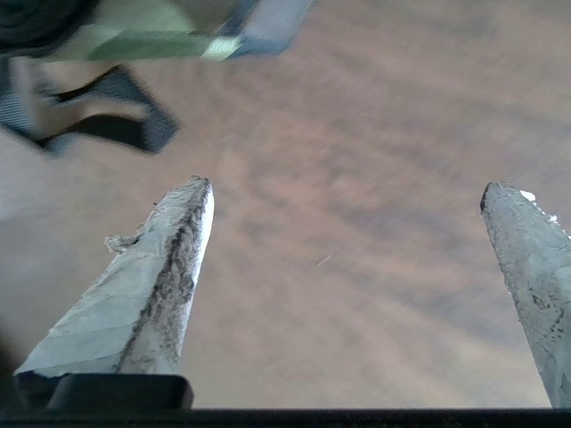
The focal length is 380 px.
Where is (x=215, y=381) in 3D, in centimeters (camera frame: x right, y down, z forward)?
(-7.6, 18.3, 42.4)

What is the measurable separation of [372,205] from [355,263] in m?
0.051

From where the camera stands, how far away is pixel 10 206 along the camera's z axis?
1.501ft

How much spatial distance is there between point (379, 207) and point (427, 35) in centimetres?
11.7

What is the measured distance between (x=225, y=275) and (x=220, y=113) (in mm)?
148

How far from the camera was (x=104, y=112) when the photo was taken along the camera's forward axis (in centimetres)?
35.6

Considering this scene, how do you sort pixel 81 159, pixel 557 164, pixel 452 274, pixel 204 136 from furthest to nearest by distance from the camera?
1. pixel 81 159
2. pixel 204 136
3. pixel 452 274
4. pixel 557 164

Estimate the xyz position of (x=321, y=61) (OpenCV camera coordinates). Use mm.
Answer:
(25, -104, 260)

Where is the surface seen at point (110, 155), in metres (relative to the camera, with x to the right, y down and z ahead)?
(-0.162, -0.055, 0.371)

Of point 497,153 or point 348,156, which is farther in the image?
point 348,156

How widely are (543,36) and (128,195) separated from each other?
35.3cm

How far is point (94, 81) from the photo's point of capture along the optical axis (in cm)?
34.8

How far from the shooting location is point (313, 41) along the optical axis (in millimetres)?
258

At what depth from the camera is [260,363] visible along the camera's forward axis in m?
0.385

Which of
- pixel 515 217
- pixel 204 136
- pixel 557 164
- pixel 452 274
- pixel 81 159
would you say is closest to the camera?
pixel 515 217

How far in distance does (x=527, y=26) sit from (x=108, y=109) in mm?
329

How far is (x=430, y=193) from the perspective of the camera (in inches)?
10.18

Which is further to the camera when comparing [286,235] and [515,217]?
[286,235]

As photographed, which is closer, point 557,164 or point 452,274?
point 557,164

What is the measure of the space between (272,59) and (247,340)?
25.9 cm

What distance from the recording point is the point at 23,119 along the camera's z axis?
398mm

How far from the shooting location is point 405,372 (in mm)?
312

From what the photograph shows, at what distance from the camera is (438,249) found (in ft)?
0.882
